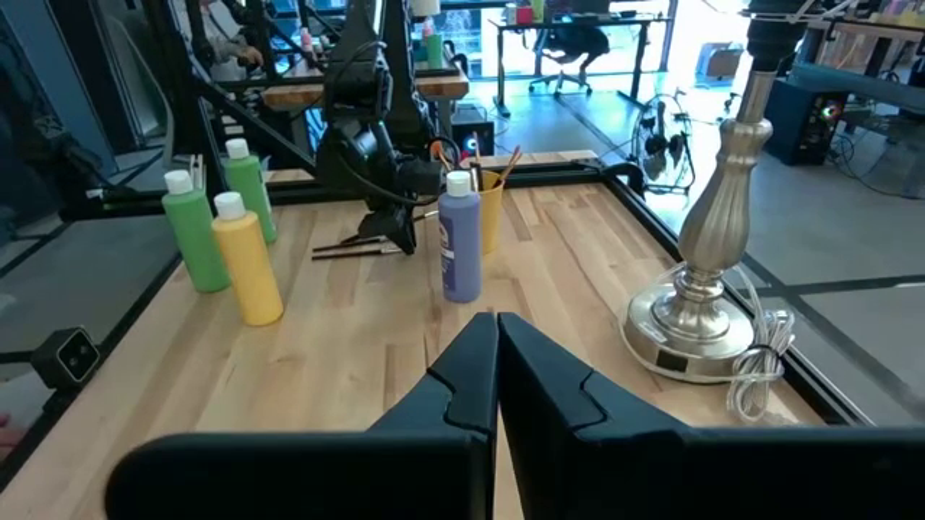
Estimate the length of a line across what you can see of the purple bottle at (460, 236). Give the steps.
Actual size ~ 4.6 cm
Opposite edges: (441, 238), (480, 236)
Apparent size = sqrt((480 - 441)**2 + (238 - 236)**2) = 39 px
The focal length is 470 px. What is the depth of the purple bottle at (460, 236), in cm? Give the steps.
Distance from the camera = focal length * actual size / apparent size = 470 * 4.6 / 39 = 55.4 cm
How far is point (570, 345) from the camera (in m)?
0.523
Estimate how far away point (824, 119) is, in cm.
292.6
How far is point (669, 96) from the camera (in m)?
2.625
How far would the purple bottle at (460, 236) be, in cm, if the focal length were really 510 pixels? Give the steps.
Distance from the camera = focal length * actual size / apparent size = 510 * 4.6 / 39 = 60.2 cm
